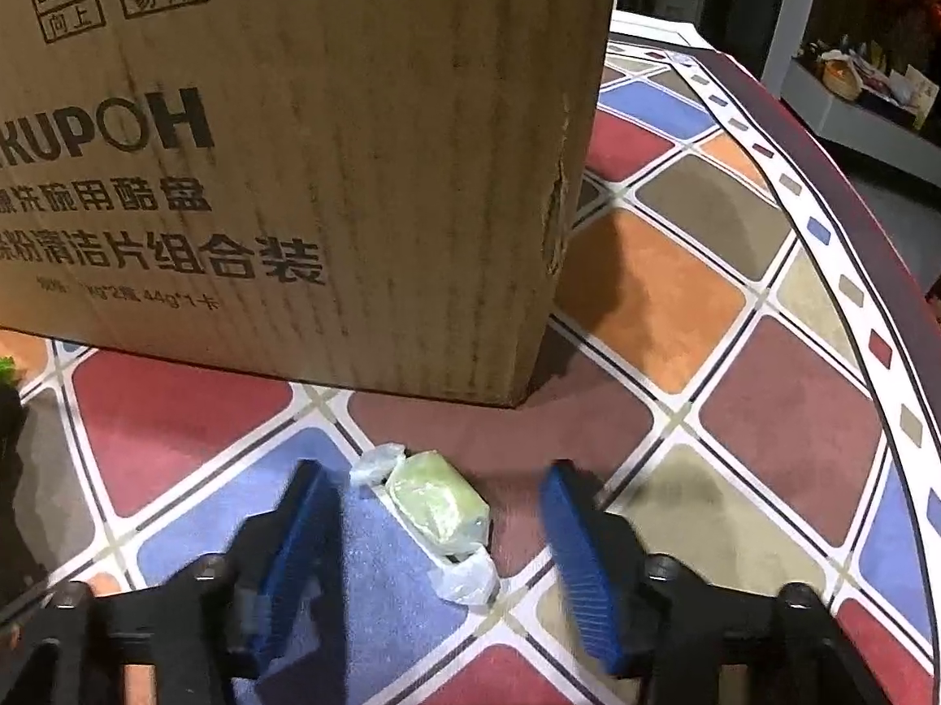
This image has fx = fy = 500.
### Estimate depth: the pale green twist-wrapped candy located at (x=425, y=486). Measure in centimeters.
~11.5 centimeters

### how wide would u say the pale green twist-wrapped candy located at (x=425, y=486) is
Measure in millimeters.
~17 millimeters

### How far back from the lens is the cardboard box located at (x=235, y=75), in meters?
~0.065 meters

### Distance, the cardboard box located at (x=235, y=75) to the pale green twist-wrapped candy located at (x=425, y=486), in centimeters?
~9.5 centimeters

